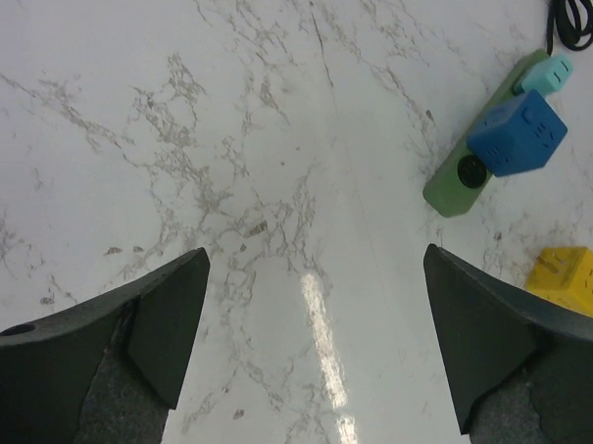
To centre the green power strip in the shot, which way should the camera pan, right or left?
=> right
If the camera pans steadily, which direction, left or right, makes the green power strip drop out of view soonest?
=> left
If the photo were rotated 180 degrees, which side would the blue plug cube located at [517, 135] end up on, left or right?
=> left
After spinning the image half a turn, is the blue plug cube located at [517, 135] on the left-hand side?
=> yes
